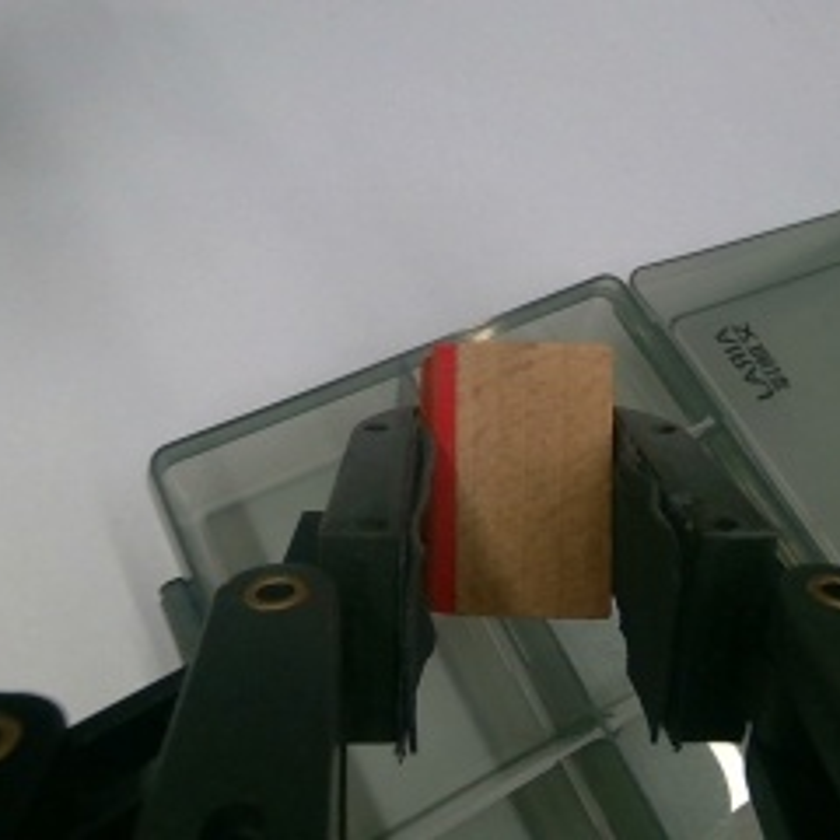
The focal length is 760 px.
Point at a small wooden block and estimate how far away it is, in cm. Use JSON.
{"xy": [519, 477], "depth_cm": 8.9}
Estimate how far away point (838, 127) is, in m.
0.30
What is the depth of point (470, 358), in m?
0.09
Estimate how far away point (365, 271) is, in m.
0.25
